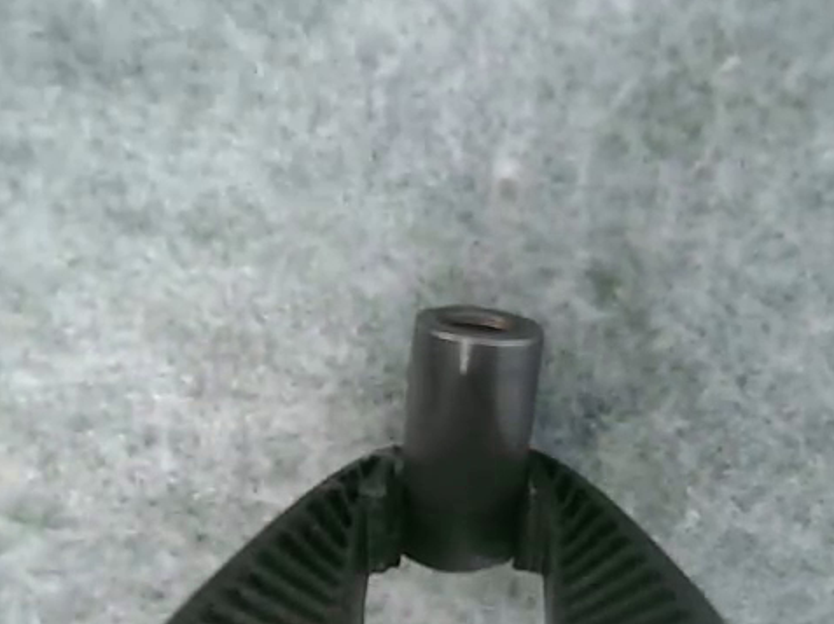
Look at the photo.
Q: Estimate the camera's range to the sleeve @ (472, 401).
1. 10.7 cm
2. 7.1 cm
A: 1
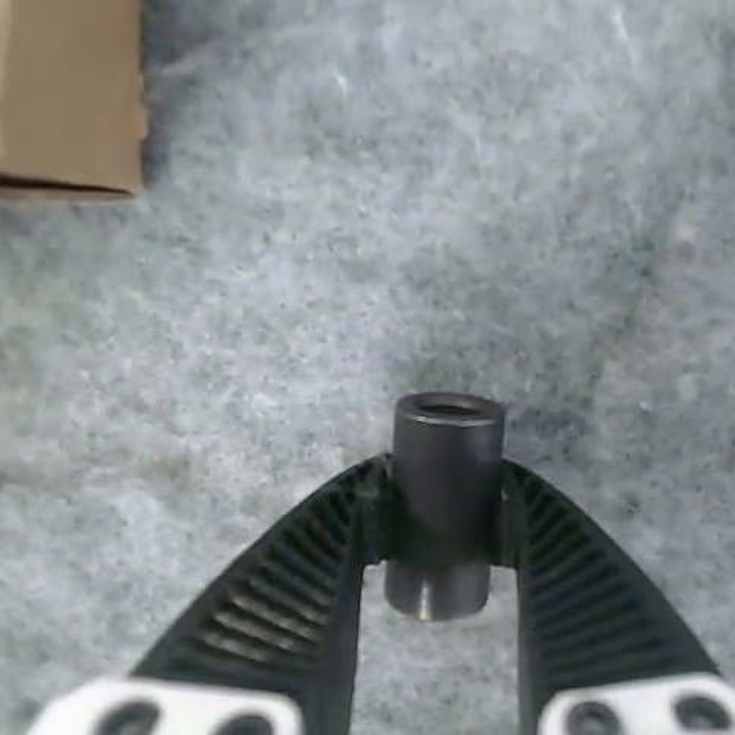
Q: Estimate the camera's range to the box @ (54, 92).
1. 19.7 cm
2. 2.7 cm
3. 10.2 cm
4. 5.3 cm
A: 3
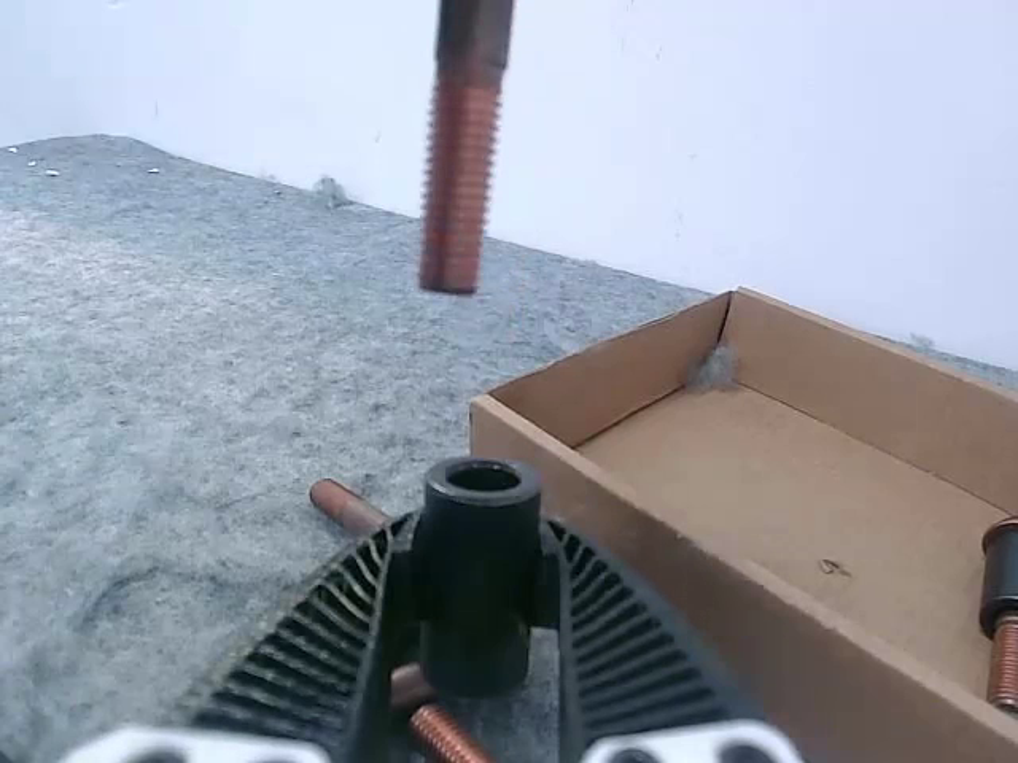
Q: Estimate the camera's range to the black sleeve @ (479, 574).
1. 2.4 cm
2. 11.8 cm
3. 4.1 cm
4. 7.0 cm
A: 2
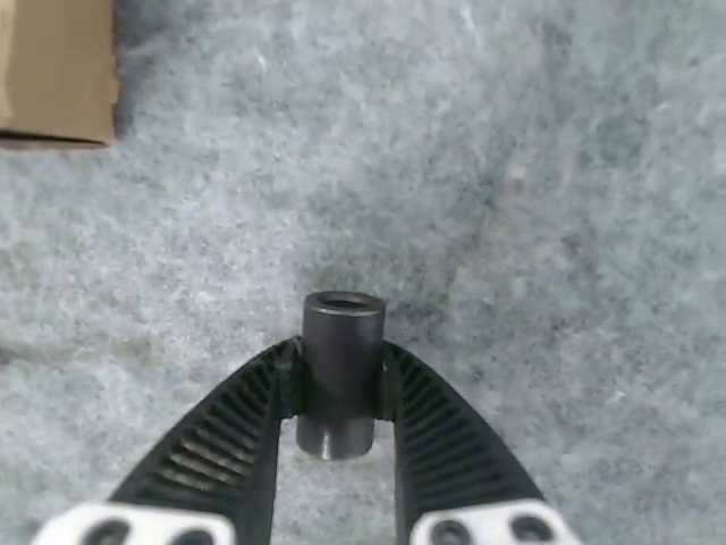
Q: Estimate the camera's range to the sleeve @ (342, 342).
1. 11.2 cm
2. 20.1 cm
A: 1
